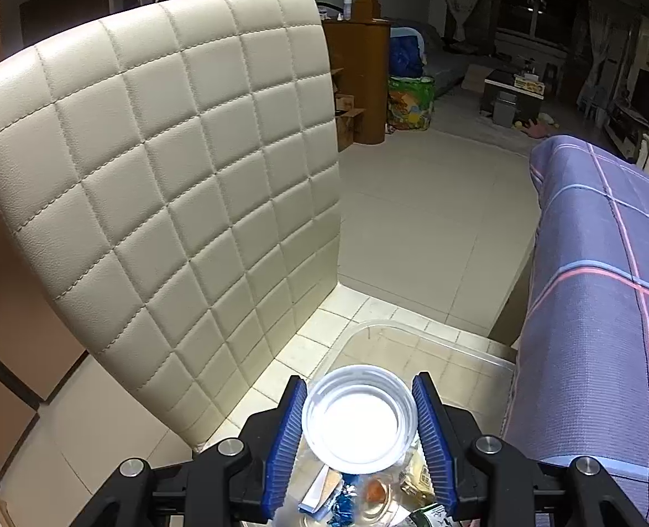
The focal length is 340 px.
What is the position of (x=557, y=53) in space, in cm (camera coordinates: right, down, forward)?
(384.6, -382.9, 400.4)

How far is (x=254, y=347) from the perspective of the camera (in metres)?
0.466

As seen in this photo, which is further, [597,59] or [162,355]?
[597,59]

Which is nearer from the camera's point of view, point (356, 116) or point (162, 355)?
point (162, 355)

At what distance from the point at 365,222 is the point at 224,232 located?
127.2cm

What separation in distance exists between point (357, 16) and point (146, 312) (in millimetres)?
2191

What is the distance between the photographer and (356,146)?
2241mm

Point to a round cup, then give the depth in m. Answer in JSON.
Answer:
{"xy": [358, 428], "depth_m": 0.110}

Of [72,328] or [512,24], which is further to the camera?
[512,24]

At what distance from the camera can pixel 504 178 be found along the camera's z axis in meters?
1.935

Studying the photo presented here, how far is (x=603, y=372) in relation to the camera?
14.7cm

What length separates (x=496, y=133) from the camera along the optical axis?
2.542 m

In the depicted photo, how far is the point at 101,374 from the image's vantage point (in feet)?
3.327

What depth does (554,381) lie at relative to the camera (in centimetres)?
17.1

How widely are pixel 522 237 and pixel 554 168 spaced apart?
1251mm

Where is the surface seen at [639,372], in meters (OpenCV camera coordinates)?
(0.201, 0.065, 0.138)

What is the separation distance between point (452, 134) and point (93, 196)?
2.713 metres

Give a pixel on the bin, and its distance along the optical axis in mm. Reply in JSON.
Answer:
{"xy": [448, 358], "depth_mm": 342}

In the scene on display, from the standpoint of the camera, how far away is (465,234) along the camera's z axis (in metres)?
1.495
